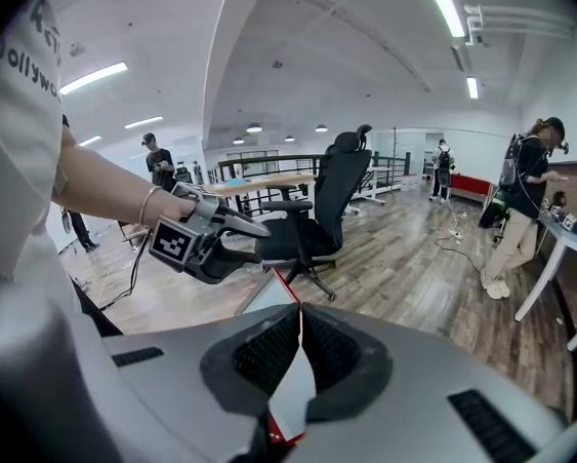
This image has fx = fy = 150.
Query: depth from camera for the spot at 230,90
(1) 9.94 metres (2) 1.86 metres (3) 5.69 metres (4) 3.25 metres
Result: 4
Query: What's the distance from my viewpoint to the spot at 375,180?
(1) 1.36 metres (2) 2.89 metres
Result: 2
Query: What's the depth to the spot at 253,216?
(1) 2.52 metres (2) 10.98 metres (3) 1.21 metres (4) 5.26 metres
Result: 1
Query: Can you measure the spot at 273,204 to the spot at 203,285?
(1) 1.10 metres (2) 2.32 metres
Result: 1
Query: The spot at 248,245 is it farther from camera than the spot at 273,204?
(1) Yes (2) No
Result: 1
Query: How far off is the spot at 296,294 from whoever took this picture?
(1) 1.14 metres (2) 1.78 metres
Result: 1
Query: So how far away from us is the spot at 203,285 in this picture?
(1) 0.63 metres (2) 2.60 metres (3) 1.28 metres
Result: 3
